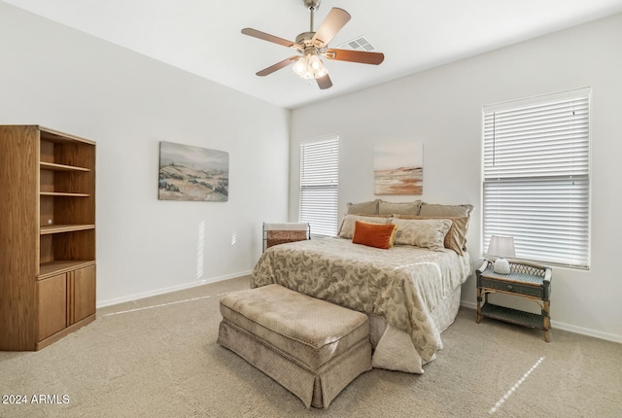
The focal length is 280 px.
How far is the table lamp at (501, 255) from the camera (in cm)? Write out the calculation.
Opposite edges: (501, 235), (501, 274)
Physical size: about 39.5 cm
Size in pixels = 274 - 235 = 39 px
Distance = focal length * physical size / size in pixels = 280 * 39.5 / 39 = 283.6 cm
